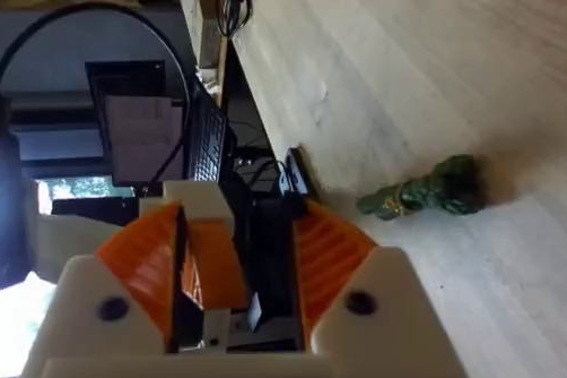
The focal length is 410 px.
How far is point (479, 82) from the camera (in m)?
0.242
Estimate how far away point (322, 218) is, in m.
0.155
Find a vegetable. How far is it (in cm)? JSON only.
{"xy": [426, 191], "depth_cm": 24.7}
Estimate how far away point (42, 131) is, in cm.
326.2
